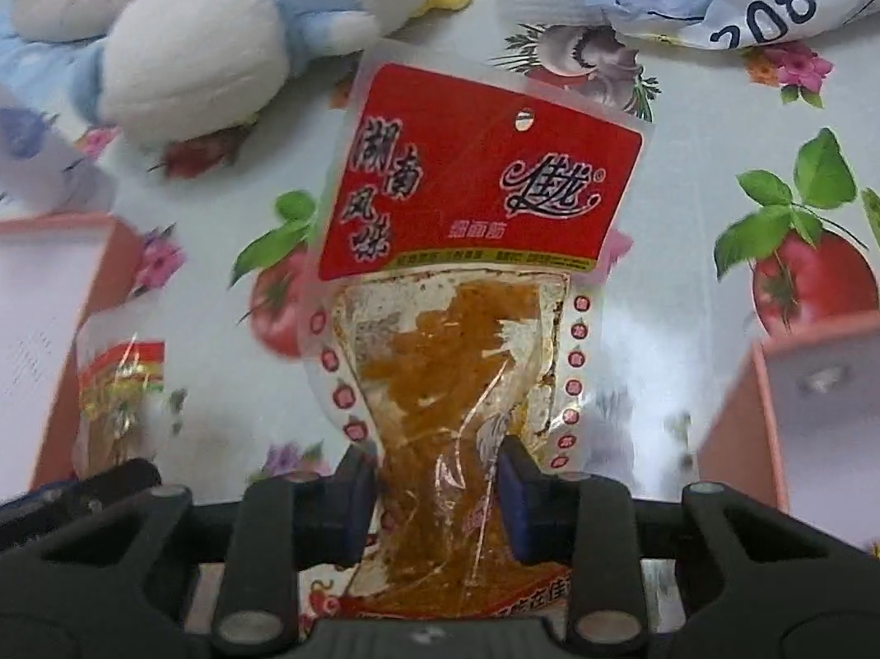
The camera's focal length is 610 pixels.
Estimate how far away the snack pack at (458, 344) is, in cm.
14.8
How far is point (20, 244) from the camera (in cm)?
41.1
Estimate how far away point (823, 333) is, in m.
0.132
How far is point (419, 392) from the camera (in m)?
0.135
